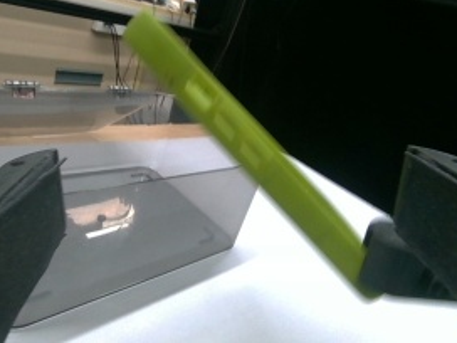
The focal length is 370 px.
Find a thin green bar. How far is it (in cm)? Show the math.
Position in the image: (207, 101)
Opposite edges: (132, 20), (361, 264)
Span in the image = sqrt((361 - 132)**2 + (264 - 20)**2) = 335 px
Real span ~ 12.1 cm
Distance = focal length * real span / span in the image = 370 * 12.1 / 335 = 13.4 cm
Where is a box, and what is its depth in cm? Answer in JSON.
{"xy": [158, 190], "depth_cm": 24.0}
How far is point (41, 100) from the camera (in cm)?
33.7
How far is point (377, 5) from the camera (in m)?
1.20
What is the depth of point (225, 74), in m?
1.56
